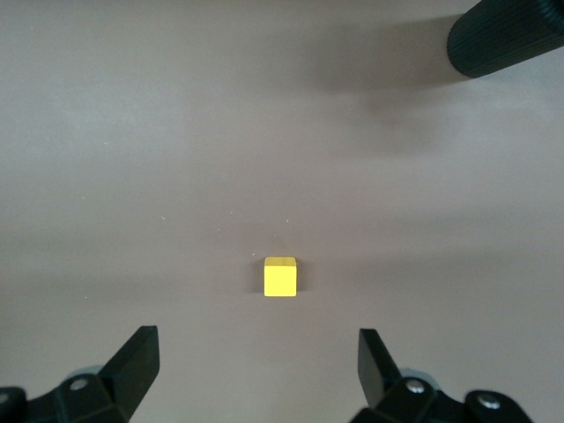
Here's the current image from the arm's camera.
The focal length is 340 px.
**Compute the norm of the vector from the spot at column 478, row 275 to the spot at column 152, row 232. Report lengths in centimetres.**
Estimated: 55.2cm.

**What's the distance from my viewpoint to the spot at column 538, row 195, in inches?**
I'd estimate 21.9in.

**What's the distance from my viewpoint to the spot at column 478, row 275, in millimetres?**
I'd say 578mm.

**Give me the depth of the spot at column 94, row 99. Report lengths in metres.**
Somewhere near 0.516m.

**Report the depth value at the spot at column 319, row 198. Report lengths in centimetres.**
Somewhere near 55.0cm.

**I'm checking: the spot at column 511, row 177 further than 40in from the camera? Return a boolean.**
false

